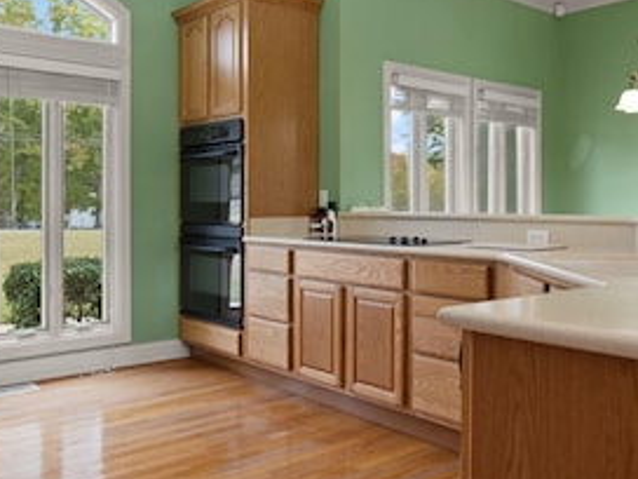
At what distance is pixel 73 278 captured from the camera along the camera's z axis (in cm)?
438

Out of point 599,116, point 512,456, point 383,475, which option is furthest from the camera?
point 599,116

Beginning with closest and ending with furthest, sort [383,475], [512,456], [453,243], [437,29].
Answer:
[512,456]
[383,475]
[453,243]
[437,29]

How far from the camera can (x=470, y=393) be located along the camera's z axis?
1.27 meters

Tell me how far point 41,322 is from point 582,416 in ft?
12.5

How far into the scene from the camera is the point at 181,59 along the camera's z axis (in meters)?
4.75

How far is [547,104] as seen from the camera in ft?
21.9

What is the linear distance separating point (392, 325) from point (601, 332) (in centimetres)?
237

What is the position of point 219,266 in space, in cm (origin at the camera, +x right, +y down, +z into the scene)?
(-67, 17, 449)

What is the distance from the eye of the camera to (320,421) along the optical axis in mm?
3601

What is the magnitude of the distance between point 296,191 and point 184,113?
3.28ft

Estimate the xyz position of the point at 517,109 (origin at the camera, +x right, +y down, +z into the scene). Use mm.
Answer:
(1770, -1192, 6368)

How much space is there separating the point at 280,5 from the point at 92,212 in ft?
6.00

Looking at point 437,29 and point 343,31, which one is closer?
point 343,31

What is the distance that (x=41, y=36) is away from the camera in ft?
13.5

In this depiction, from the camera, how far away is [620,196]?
6.47 meters

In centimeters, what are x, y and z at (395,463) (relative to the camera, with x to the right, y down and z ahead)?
(32, 97, 304)

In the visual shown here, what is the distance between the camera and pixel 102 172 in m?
4.49

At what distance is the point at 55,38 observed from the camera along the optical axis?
13.7 ft

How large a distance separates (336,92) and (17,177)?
212cm

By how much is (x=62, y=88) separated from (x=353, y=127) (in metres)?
1.92

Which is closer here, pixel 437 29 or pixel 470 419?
pixel 470 419

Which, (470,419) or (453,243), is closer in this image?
(470,419)
